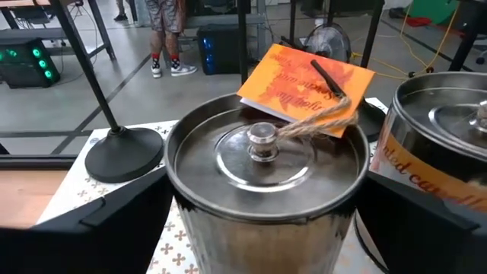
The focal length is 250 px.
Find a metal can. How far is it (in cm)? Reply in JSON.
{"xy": [266, 186], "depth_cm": 8.5}
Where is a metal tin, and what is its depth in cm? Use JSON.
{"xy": [430, 156], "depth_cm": 9.6}
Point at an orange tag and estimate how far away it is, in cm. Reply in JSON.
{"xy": [284, 90], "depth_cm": 11.7}
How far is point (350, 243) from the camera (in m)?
0.15
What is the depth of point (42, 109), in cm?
232.9
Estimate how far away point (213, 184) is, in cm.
8.7
